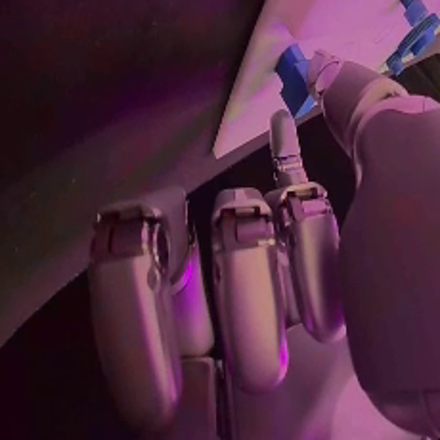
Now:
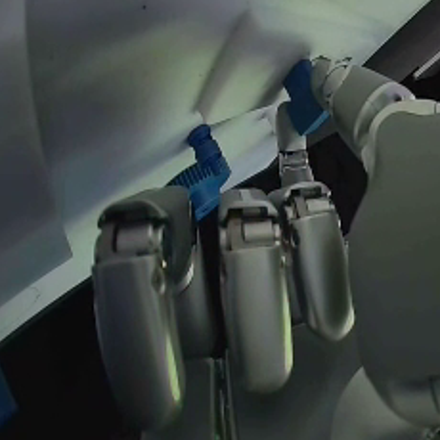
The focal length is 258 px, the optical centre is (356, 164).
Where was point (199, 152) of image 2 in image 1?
out of view
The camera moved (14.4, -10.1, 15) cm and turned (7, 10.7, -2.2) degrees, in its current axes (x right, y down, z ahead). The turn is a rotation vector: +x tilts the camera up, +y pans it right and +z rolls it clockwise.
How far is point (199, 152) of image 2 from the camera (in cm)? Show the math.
Match in image 1: out of view, so can't triangulate
Depth by eye ≈ 12.1 cm
